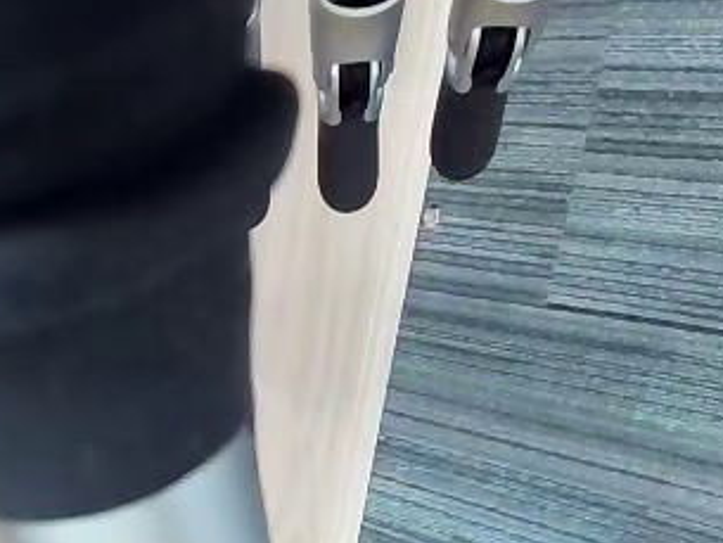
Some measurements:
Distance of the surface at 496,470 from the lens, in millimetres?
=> It's 633mm away.
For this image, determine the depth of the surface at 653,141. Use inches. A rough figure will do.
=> 24in, roughly.
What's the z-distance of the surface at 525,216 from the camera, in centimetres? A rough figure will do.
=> I'd estimate 64cm.
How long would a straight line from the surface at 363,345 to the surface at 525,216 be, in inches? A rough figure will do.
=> They're about 6in apart.
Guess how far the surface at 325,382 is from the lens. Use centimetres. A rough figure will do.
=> It's roughly 63cm from the lens.
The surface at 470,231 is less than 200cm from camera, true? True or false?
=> True
